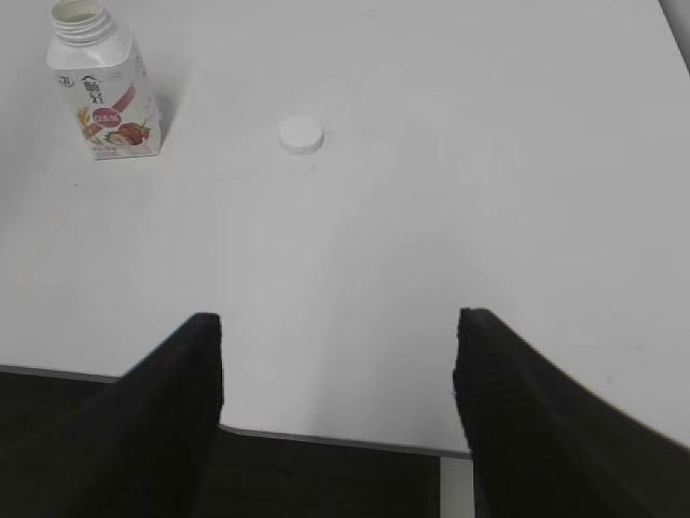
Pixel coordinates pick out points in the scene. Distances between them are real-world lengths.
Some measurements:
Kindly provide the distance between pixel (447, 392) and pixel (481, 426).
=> about 25.4 cm
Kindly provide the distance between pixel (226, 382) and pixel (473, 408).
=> about 26.6 cm
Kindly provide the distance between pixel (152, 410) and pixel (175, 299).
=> about 31.3 cm
